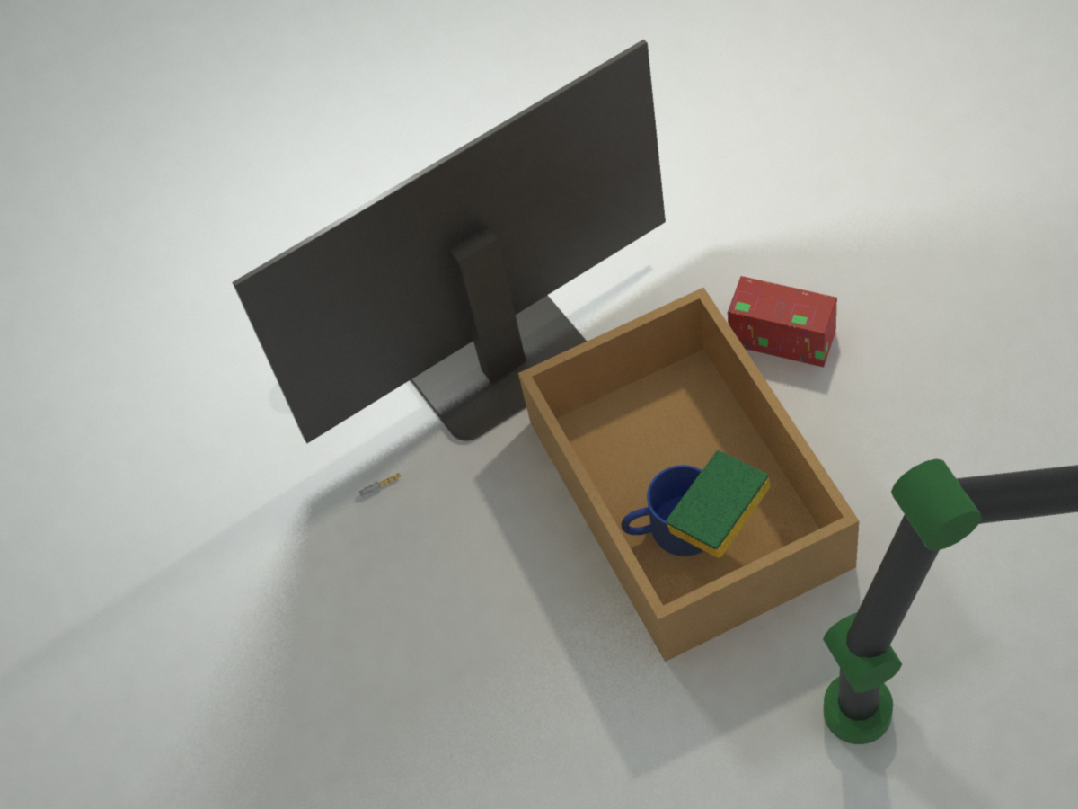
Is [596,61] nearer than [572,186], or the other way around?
[572,186]

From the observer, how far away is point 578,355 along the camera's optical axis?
223.4 centimetres

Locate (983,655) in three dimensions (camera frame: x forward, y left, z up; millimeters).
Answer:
(2090, -517, -292)

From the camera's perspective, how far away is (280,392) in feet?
7.887

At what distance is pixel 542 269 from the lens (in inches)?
90.11

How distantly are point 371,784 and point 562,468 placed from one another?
0.448m

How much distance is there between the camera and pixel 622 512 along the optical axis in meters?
2.242

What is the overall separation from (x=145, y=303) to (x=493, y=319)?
55.5cm

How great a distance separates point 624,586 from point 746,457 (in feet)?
0.778

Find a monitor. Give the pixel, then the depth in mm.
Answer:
[464, 261], 2136 mm

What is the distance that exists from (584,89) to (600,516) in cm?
49.8

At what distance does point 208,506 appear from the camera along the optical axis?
232.4 cm

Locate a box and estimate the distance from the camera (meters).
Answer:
[783, 320], 2.273 meters

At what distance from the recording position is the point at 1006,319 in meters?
2.326

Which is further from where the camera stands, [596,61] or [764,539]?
[596,61]

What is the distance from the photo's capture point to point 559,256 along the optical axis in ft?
7.516

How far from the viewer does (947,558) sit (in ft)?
7.085

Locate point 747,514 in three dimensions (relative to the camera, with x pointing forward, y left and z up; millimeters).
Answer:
(2110, -245, -129)

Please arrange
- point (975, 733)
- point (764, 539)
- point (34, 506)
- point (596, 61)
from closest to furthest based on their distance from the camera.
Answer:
1. point (975, 733)
2. point (764, 539)
3. point (34, 506)
4. point (596, 61)
